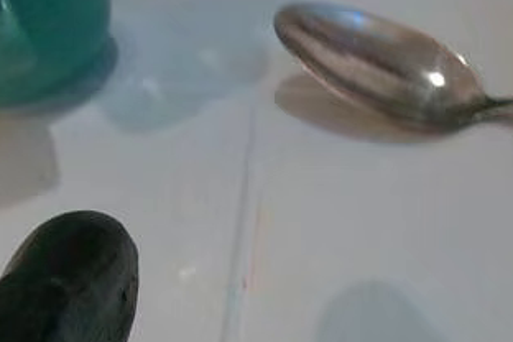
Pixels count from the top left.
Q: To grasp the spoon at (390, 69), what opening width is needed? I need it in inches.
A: 1.0 in.
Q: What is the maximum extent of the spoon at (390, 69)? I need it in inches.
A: 3.0 in.
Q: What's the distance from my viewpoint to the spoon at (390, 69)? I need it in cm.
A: 19.1 cm.
